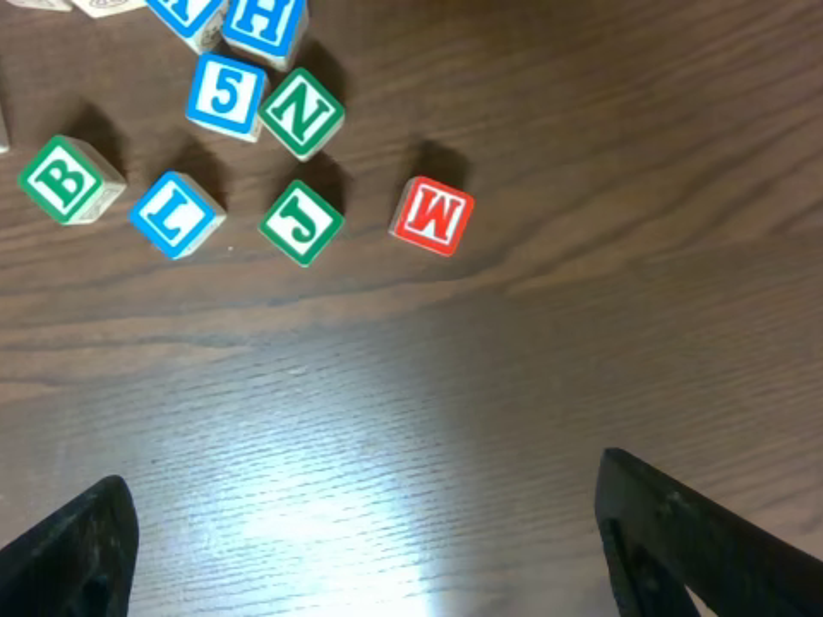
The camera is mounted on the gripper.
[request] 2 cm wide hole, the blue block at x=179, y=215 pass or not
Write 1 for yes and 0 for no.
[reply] 0
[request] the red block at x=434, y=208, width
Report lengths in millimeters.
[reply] approx. 31 mm
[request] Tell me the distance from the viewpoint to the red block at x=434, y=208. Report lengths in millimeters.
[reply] approx. 260 mm
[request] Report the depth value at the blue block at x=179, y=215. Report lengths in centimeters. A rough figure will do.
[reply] approx. 26 cm
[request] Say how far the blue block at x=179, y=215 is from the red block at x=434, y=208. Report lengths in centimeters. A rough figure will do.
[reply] approx. 12 cm
